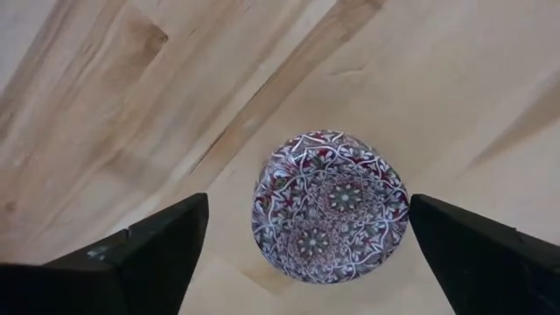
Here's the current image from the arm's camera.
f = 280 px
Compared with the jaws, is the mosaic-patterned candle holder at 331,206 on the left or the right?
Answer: right
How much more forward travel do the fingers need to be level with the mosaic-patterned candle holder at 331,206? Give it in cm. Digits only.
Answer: 0.9
